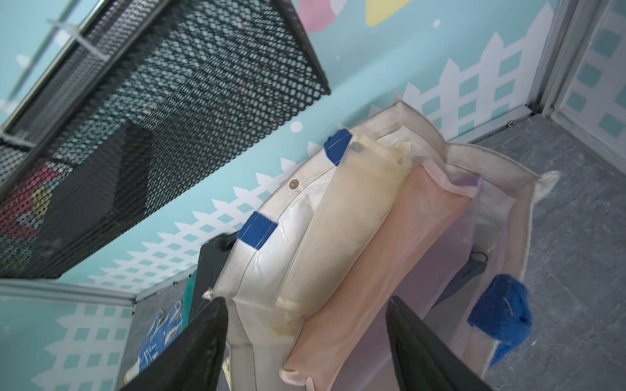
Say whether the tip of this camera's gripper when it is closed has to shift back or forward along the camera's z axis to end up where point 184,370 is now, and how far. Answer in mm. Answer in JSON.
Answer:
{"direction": "back", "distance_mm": 30}

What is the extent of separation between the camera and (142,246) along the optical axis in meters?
0.56

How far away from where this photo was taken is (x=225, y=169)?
1.359ft

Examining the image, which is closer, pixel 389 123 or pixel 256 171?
pixel 389 123

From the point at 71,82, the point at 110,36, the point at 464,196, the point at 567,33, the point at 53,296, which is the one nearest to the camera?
the point at 464,196

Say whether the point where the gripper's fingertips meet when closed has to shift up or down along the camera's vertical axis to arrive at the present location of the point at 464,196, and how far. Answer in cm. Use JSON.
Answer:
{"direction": "up", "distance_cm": 4.6}

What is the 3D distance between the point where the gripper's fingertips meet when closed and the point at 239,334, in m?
0.16

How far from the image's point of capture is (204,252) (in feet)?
1.83

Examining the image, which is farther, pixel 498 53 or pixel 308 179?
pixel 498 53

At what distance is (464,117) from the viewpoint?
0.41 metres

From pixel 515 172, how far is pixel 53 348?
101.1 centimetres

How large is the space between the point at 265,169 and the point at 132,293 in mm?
706

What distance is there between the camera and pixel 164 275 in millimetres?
689

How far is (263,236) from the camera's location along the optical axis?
0.28m

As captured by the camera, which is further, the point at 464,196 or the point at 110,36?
the point at 110,36

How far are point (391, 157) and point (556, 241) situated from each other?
261mm

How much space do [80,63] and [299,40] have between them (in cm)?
25.6

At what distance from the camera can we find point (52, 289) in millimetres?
604

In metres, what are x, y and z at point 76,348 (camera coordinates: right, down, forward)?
(-0.651, 0.417, 0.616)

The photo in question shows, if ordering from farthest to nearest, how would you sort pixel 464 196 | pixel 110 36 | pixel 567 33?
pixel 567 33 → pixel 110 36 → pixel 464 196

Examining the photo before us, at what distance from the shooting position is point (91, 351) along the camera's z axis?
63.9 cm

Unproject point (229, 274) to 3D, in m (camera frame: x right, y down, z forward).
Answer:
(-0.093, 0.093, 0.258)

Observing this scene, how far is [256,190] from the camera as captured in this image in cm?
47.1

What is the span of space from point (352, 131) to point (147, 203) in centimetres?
21.9

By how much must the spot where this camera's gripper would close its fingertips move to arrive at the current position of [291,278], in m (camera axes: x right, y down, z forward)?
(-0.022, 0.055, 0.188)

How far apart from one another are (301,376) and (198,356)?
5.80 inches

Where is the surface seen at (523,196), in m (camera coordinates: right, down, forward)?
(0.152, 0.004, 0.154)
